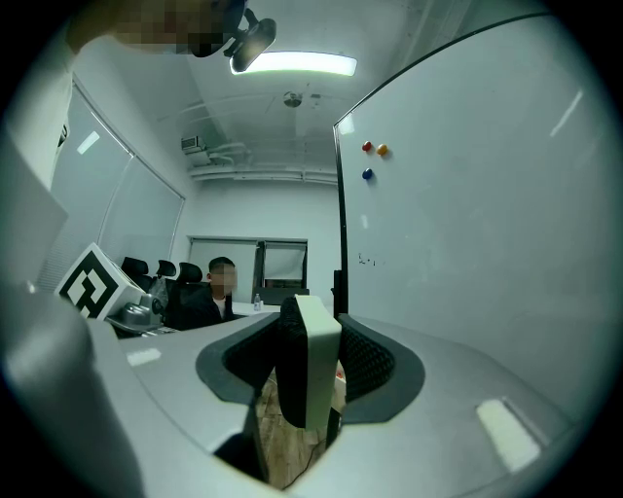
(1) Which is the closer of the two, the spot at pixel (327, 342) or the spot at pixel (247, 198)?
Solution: The spot at pixel (327, 342).
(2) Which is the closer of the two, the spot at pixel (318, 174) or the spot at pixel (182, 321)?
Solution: The spot at pixel (182, 321).
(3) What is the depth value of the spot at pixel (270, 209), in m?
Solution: ~2.33 metres.
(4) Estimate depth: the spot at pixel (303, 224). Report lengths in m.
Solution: ~2.33 metres.
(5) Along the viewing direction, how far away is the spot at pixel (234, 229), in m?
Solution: ~2.21 metres.
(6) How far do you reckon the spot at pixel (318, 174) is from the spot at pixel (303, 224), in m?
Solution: ~0.85 metres.
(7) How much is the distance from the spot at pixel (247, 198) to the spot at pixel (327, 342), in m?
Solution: ~2.65 metres.
